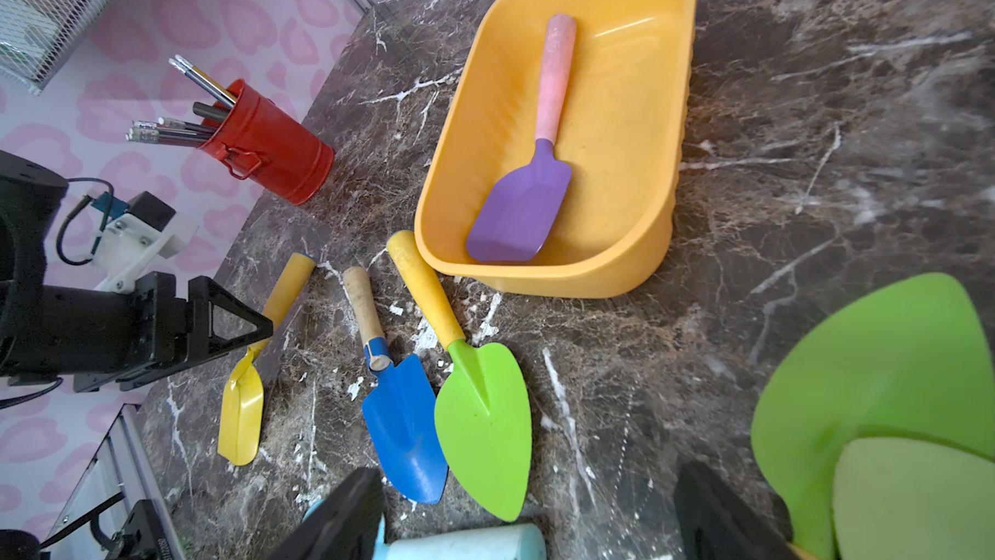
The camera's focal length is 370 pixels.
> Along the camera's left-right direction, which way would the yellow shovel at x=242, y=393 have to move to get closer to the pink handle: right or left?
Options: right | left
right
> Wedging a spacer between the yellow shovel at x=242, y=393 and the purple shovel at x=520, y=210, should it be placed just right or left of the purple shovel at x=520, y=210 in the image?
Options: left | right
left
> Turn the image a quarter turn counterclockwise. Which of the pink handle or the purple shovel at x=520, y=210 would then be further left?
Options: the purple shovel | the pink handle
the pink handle
